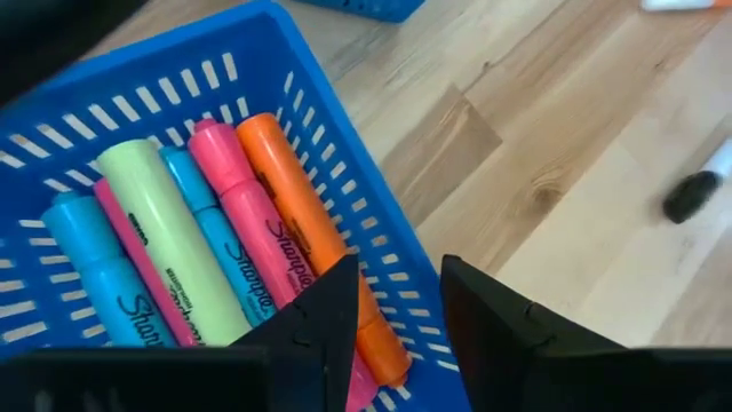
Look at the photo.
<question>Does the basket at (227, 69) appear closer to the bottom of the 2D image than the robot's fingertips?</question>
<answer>No.</answer>
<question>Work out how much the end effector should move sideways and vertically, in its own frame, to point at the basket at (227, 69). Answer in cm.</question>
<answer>Left by 5.8 centimetres; up by 5.7 centimetres.</answer>
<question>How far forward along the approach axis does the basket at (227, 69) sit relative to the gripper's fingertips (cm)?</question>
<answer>~3.8 centimetres.</answer>
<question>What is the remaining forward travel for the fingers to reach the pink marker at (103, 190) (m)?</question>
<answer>~0.027 metres.</answer>
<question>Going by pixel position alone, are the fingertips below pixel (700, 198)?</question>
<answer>Yes.</answer>
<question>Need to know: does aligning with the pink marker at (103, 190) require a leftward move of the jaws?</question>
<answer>Yes.</answer>
